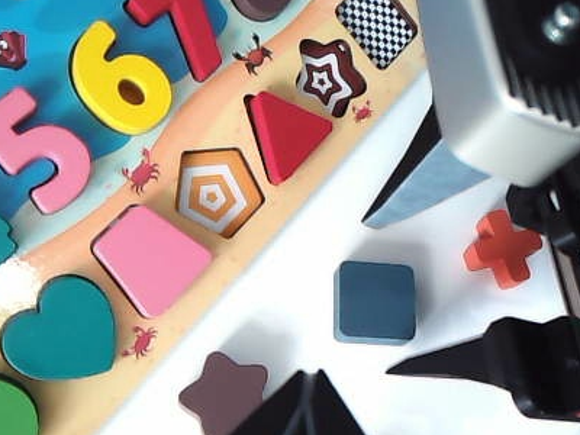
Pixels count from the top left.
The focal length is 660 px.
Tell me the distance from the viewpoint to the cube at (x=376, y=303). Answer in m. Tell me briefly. Measured from the camera, the cube at (x=376, y=303) is 0.266 m away.
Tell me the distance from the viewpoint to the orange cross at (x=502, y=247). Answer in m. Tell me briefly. Measured from the camera, the orange cross at (x=502, y=247) is 0.288 m away.
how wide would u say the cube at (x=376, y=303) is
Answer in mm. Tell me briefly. Measured across, the cube at (x=376, y=303) comes to 35 mm.
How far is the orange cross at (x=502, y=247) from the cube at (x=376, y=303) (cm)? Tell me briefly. Between the orange cross at (x=502, y=247) and the cube at (x=376, y=303), the distance is 6.5 cm.
